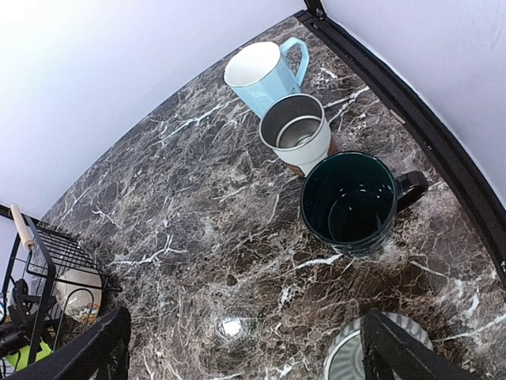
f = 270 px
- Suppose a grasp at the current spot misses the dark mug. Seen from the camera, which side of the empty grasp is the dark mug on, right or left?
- Right.
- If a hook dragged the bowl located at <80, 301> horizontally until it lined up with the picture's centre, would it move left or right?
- Right.
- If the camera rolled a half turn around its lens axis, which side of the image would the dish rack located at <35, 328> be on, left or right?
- Right.
